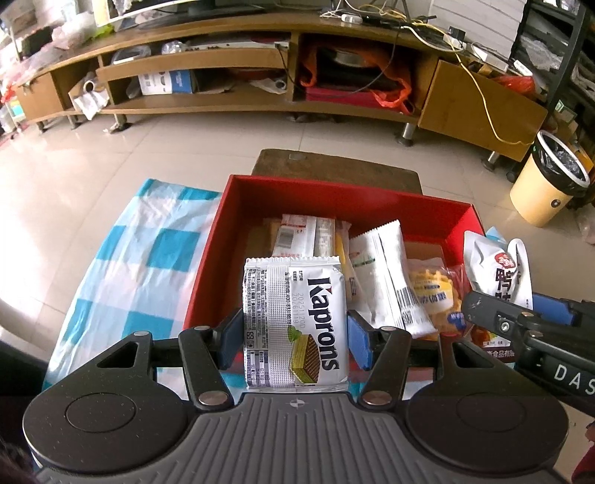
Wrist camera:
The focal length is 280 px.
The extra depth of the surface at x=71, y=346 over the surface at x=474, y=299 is 9.2 cm.
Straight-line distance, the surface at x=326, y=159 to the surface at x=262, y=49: 43.0 cm.
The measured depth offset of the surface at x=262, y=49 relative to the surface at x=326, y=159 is 14.9 cm.
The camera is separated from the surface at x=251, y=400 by 6.0 cm.
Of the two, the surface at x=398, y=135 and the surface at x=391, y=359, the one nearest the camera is the surface at x=391, y=359.
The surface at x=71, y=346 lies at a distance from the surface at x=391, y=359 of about 32.1 cm.
